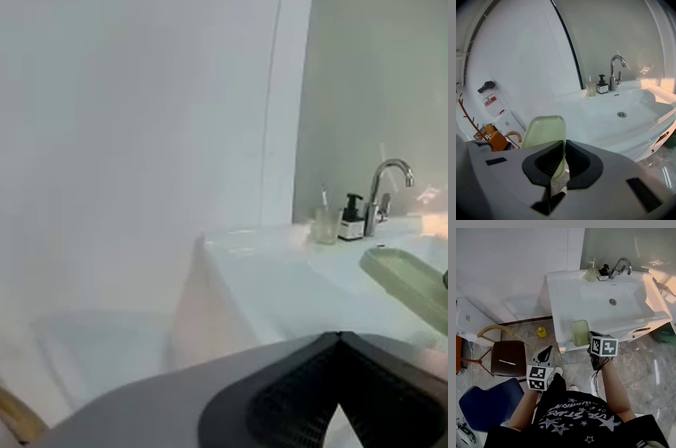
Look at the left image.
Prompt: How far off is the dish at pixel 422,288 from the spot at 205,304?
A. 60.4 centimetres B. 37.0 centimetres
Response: A. 60.4 centimetres

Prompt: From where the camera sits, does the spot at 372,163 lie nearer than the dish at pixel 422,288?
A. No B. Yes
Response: A. No

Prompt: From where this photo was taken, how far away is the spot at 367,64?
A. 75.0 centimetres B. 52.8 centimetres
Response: A. 75.0 centimetres

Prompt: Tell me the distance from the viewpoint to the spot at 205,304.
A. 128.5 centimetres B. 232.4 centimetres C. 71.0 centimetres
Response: C. 71.0 centimetres

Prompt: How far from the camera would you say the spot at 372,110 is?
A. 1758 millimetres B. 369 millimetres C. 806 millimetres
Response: C. 806 millimetres

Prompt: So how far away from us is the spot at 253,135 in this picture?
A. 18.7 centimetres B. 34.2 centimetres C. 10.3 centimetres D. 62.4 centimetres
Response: D. 62.4 centimetres

